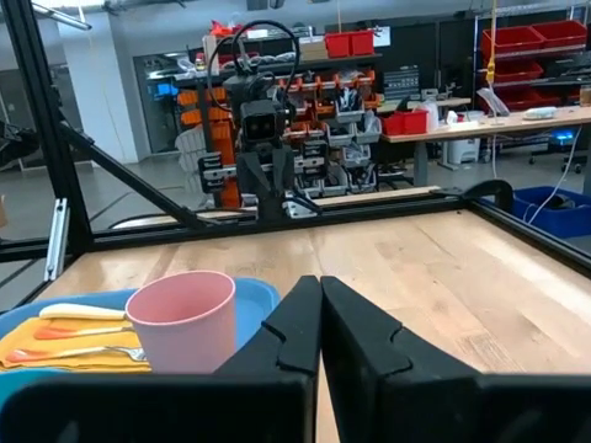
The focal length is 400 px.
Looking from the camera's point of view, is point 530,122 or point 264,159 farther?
point 530,122

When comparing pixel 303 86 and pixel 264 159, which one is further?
pixel 303 86

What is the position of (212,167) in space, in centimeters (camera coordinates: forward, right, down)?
(62.9, -13.3, -8.5)

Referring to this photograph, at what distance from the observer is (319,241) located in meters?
0.64

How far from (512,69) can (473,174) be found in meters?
1.08

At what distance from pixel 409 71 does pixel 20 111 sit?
13.932 ft

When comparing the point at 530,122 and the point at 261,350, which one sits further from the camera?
the point at 530,122

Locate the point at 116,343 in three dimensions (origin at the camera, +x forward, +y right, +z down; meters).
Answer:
(0.391, -0.181, 0.123)

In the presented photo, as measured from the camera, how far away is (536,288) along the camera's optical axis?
1.472 feet

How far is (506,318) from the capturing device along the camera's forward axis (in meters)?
0.40

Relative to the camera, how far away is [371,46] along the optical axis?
198.8 centimetres

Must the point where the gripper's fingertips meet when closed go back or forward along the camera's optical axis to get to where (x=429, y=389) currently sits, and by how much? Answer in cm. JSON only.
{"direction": "back", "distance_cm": 6.7}

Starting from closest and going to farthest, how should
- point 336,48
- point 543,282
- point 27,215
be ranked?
point 543,282 < point 336,48 < point 27,215

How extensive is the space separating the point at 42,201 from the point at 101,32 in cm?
203.7

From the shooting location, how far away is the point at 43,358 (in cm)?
37.1

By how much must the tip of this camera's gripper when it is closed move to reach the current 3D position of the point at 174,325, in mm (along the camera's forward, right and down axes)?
(142, -83, 48)

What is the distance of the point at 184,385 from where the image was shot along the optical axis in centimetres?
3.4

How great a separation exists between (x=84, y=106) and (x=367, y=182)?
381.1 cm

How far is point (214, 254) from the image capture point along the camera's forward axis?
0.63 m

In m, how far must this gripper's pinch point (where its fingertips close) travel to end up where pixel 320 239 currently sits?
0.54

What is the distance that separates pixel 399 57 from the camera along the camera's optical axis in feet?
11.71

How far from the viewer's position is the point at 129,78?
4494 millimetres

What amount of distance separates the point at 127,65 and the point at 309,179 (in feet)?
11.15

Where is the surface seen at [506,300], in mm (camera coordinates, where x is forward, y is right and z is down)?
(433, 225, 85)

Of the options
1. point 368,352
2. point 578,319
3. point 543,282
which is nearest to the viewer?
point 368,352

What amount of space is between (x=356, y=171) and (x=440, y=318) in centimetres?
177.2

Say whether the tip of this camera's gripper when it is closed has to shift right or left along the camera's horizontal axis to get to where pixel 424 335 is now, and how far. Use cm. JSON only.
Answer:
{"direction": "right", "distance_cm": 11.8}
